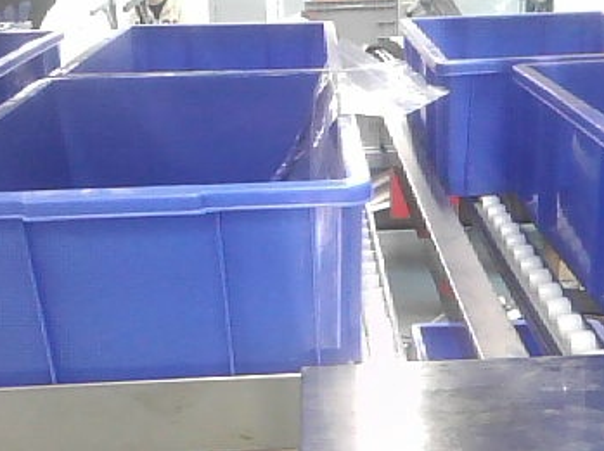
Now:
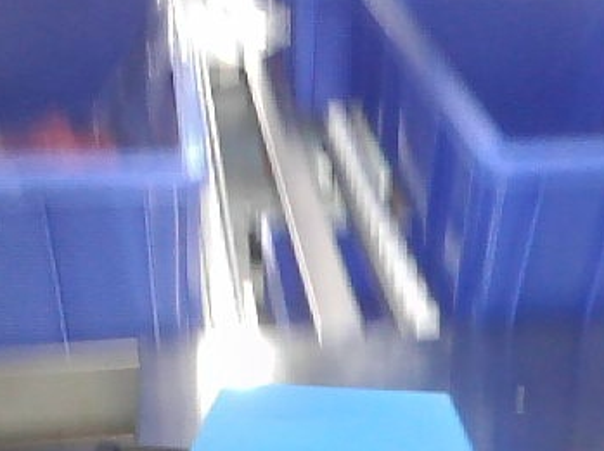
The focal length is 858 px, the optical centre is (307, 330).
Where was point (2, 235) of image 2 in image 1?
[179, 255]
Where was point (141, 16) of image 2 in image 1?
[307, 106]
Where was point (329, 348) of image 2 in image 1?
[493, 370]
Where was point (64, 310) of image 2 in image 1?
[232, 332]
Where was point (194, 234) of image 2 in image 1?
[357, 256]
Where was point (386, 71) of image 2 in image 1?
[542, 138]
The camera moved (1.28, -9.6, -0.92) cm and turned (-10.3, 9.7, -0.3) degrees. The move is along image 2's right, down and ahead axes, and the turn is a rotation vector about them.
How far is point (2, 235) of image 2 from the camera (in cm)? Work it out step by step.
In image 1: (179, 255)
Lens distortion: small
Corrected for the turn = (179, 255) rotated by (10.3, -9.7, 0.3) degrees = (19, 87)
Disparity in y = 87 − 235 = -148 px
Pixels from centre = 87 − 330 = -243 px
Depth = (focal length × move down − pixels from centre × move ahead) ÷ disparity = (858 × (-9.6) − (-243) × (-0.92)) ÷ (-148) = (-8236.8 − 223.56) ÷ (-148) = -8460.36 ÷ (-148) = 57.2 cm
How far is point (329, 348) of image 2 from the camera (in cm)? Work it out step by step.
In image 1: (493, 370)
Lens distortion: small
Corrected for the turn = (493, 370) rotated by (10.3, -9.7, 0.3) degrees = (346, 216)
Disparity in y = 216 − 348 = -132 px
Pixels from centre = 216 − 330 = -114 px
Depth = (focal length × move down − pixels from centre × move ahead) ÷ disparity = (858 × (-9.6) − (-114) × (-0.92)) ÷ (-132) = (-8236.8 − 104.88) ÷ (-132) = -8341.68 ÷ (-132) = 63.2 cm
